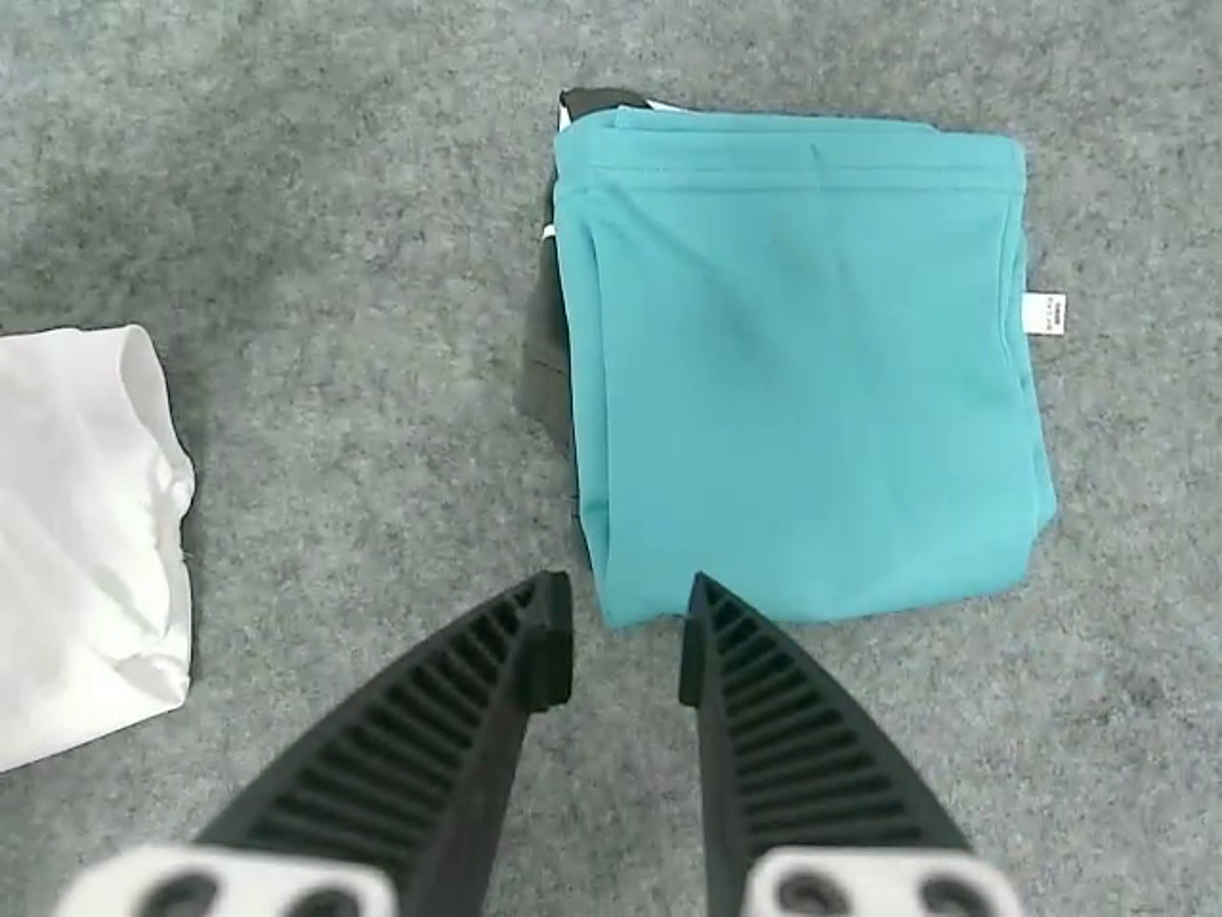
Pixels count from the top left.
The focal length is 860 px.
The picture puts the white shirt seen at (x=77, y=537) at a depth of 28.8 centimeters.
The depth of the teal shirt seen at (x=802, y=365) is 27.9 centimeters.
The teal shirt seen at (x=802, y=365) is roughly 15.1 centimeters across.
